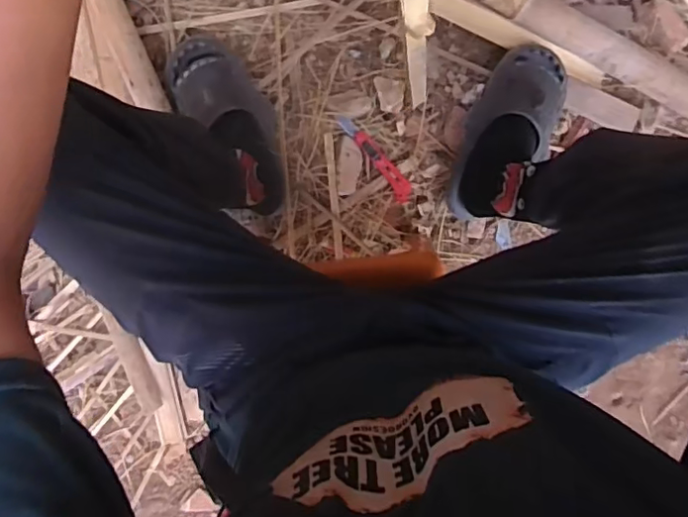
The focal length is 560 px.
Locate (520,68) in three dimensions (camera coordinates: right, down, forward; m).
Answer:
(0.265, -0.285, 0.844)

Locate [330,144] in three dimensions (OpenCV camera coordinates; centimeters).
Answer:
(-2.3, -18.9, 92.8)

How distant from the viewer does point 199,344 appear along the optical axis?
583 mm

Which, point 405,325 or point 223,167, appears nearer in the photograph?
point 405,325

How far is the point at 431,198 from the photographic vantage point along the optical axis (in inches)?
37.84

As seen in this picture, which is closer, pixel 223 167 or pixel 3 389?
pixel 3 389

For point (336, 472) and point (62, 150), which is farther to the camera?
point (62, 150)

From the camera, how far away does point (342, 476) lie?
36.3 centimetres

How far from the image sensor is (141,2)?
2.882 ft

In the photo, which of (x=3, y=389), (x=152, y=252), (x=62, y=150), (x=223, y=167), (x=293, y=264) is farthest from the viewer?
(x=223, y=167)

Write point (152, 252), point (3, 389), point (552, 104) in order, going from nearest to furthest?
point (3, 389) < point (152, 252) < point (552, 104)

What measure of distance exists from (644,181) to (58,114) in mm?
548

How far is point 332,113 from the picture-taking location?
0.926 meters

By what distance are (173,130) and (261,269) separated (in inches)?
8.23

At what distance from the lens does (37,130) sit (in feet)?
1.007

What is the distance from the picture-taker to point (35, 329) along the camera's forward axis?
0.909 m

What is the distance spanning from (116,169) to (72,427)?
242 millimetres

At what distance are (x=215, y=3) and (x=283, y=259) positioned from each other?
0.536m

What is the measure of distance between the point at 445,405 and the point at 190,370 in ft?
1.029

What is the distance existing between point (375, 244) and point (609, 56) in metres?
0.471

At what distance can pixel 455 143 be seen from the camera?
923 millimetres

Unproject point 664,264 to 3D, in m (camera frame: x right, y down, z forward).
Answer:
(0.283, 0.006, 0.493)

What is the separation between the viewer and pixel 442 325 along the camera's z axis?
595 mm
